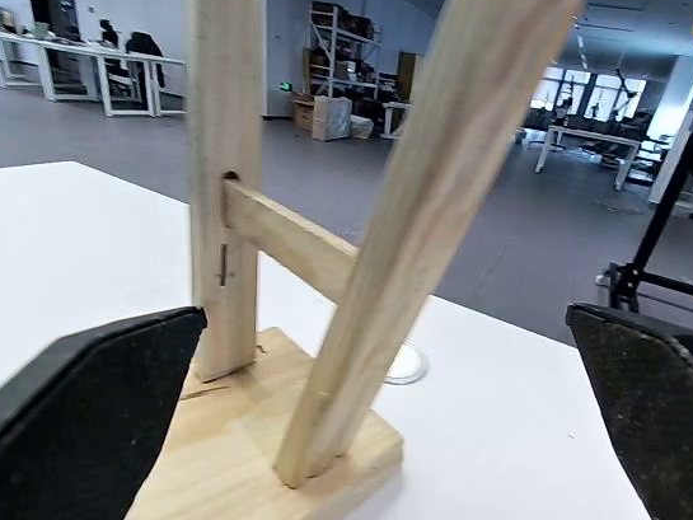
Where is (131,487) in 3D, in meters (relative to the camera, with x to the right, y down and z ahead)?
(-0.041, 0.043, 0.073)

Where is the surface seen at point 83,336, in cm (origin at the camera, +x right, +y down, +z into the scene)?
(-4.7, 1.4, 7.3)

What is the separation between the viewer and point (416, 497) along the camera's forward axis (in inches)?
8.07

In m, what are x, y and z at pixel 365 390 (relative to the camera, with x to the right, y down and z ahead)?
(0.009, 0.059, 0.169)

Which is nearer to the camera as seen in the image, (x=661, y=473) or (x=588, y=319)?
(x=661, y=473)

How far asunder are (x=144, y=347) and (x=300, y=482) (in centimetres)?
13.5

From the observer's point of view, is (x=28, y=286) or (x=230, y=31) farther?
(x=28, y=286)

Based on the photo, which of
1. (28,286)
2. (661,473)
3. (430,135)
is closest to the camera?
(661,473)

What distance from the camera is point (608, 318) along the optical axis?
7.7cm

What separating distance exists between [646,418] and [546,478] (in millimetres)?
202

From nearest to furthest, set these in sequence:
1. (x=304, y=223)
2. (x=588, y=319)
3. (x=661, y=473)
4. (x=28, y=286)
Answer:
(x=661, y=473)
(x=588, y=319)
(x=304, y=223)
(x=28, y=286)

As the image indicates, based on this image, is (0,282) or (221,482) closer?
(221,482)

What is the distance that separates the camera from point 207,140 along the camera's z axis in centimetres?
21.4

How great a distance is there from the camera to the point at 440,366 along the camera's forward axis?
1.028 feet

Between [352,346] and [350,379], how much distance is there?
18 millimetres

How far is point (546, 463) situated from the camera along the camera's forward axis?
9.12 inches

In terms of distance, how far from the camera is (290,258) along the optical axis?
0.602 feet

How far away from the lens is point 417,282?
0.462 ft

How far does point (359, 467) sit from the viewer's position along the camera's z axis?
0.631 ft

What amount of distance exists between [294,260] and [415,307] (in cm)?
6.3

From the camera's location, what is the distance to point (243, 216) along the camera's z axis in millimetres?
212

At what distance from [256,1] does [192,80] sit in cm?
5.1
